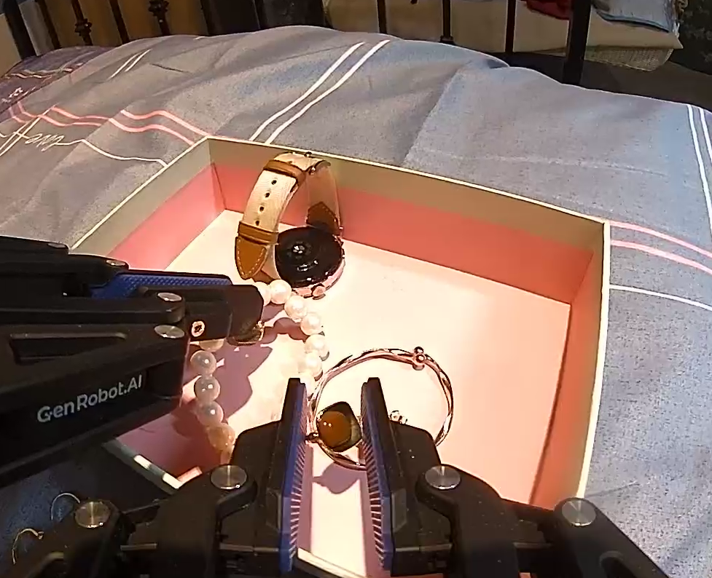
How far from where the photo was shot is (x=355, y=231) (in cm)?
21.8

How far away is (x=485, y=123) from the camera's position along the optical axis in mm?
283

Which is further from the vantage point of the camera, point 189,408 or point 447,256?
point 447,256

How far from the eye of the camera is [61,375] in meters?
0.062

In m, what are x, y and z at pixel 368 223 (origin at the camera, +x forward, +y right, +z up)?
(0.212, 0.006, 0.031)

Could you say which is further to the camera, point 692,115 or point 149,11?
point 149,11

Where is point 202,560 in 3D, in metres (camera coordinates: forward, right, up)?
(0.055, -0.022, -0.041)

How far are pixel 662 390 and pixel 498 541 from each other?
136mm

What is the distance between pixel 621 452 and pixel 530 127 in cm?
22.2

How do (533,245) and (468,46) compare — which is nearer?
(533,245)

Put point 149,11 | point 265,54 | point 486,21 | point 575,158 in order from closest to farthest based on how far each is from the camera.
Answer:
1. point 575,158
2. point 265,54
3. point 149,11
4. point 486,21

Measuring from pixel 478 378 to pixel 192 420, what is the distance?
112mm

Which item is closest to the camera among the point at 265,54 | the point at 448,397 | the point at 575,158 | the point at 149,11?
the point at 448,397

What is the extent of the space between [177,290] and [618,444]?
0.529 feet

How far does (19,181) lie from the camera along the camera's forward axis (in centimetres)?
29.7

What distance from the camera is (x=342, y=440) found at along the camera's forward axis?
0.395 ft

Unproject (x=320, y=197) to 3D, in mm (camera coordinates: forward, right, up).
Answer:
(208, -17, 43)

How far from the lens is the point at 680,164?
0.245 metres

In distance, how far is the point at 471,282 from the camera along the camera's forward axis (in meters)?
0.202

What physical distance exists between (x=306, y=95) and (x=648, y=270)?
0.267 metres

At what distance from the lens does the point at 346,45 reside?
0.375 metres

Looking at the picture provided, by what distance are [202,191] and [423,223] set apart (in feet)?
0.386

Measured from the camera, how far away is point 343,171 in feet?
0.646
